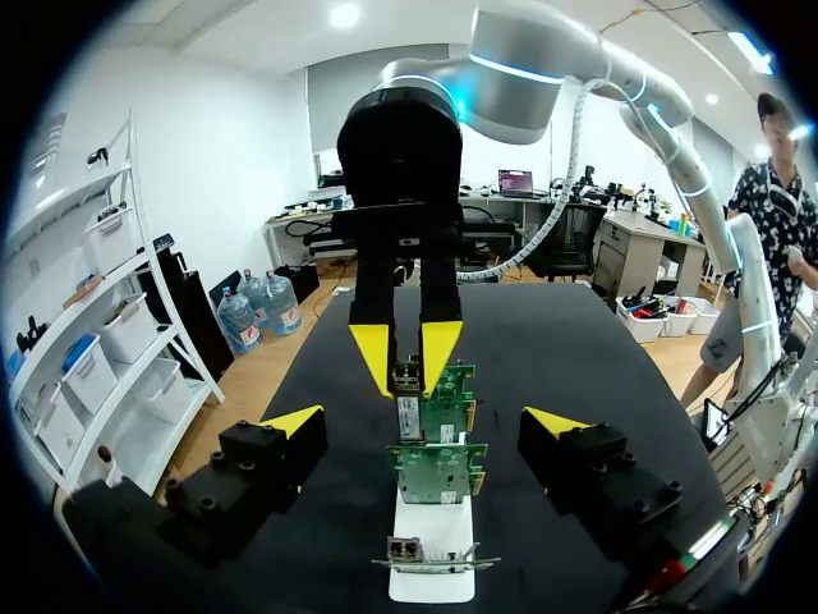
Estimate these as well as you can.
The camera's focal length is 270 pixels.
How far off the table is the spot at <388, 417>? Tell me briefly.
Measured up from the table, the spot at <388, 417> is at 0 millimeters.

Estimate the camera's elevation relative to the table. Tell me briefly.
The camera is 304 millimeters above the table.

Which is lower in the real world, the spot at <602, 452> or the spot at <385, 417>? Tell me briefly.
The one that's lower is the spot at <385, 417>.

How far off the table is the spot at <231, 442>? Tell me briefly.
Relative to the table, the height of the spot at <231, 442> is 242 millimeters.

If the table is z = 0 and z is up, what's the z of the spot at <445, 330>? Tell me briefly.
Relative to the table, the height of the spot at <445, 330> is 212 millimeters.

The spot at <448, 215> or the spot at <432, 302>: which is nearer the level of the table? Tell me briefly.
Of the spot at <448, 215> and the spot at <432, 302>, the spot at <432, 302> is lower.

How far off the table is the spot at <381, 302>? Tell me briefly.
Measured up from the table, the spot at <381, 302> is at 225 millimeters.

